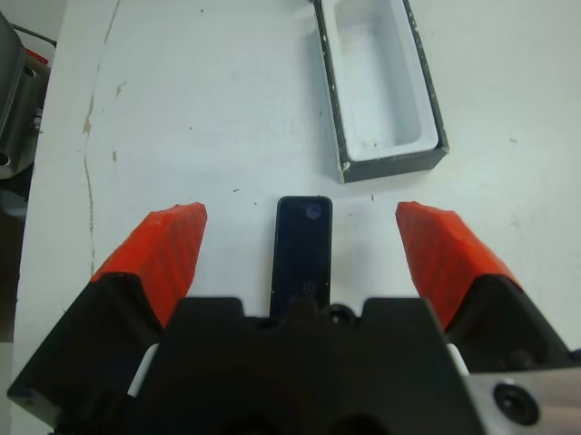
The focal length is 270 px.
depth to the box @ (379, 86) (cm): 15.1
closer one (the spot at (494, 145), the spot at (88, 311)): spot at (88, 311)
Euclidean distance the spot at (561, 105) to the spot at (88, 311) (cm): 21.8
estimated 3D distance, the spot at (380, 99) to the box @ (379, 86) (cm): 0.8
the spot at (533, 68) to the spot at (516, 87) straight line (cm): 1.6
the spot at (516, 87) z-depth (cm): 14.2
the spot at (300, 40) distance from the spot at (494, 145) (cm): 12.7
